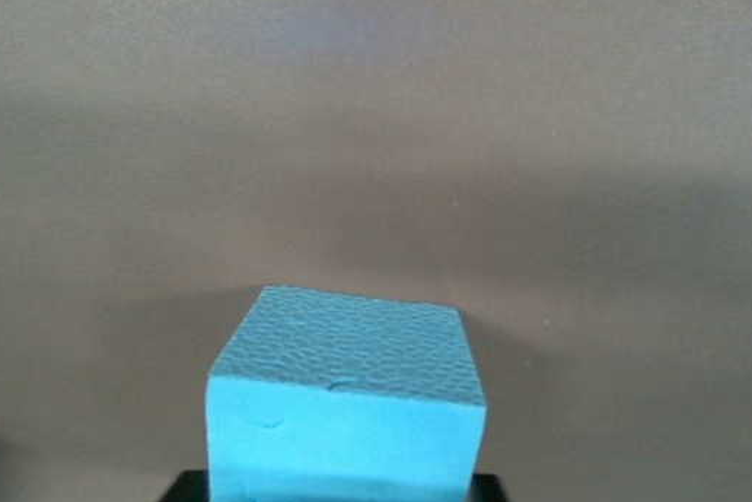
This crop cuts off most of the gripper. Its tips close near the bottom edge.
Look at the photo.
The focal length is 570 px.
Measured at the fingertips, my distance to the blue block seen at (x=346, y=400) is 5.7 centimetres.
